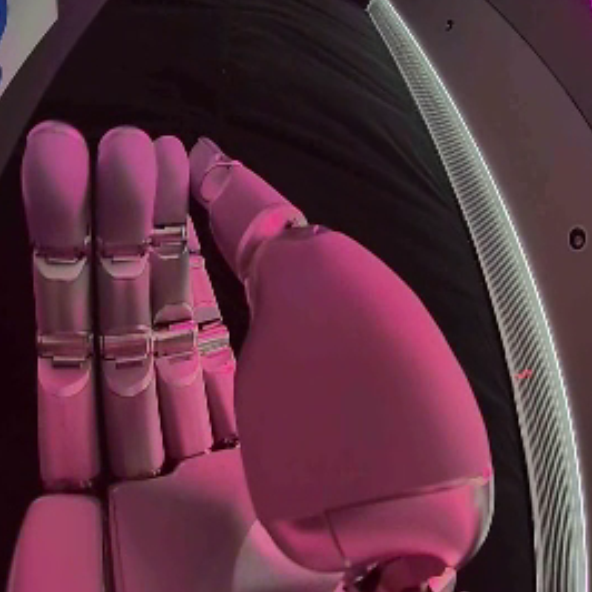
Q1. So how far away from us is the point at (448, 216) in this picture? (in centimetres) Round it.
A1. Around 134 cm.

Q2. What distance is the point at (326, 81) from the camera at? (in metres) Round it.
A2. Around 1.27 m.

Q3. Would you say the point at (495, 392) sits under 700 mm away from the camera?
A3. No.

